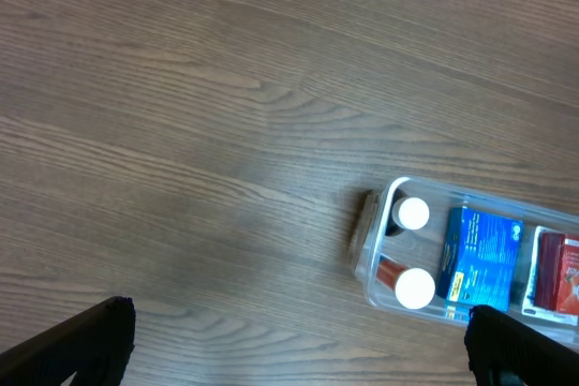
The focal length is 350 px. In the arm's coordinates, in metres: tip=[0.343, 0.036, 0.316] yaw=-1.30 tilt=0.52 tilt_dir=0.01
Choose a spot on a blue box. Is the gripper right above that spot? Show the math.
Blue box: pixel (483, 234)
Going straight down, the gripper lands at: (260, 233)
Error right in the image ≈ 0.262 m
Error up in the image ≈ 0.001 m
Image right, in the arm's axes = (cos(yaw), sin(yaw)) = (cos(-1.30), sin(-1.30)) = (0.267, -0.964)
Image up, in the arm's axes = (-sin(yaw), cos(yaw)) = (0.964, 0.267)
Move = error right × image right + error up × image up = 0.262 × (0.267, -0.964) + 0.001 × (0.964, 0.267) = (0.071, -0.252) m
Goal = tip + move = (0.343, 0.036) + (0.071, -0.252) = (0.414, -0.216) m
Length of the move = √(0.071² + (-0.252)²) = 0.262 m
Lined up (within 0.02 m)? 0.262 ≥ 0.02, so no
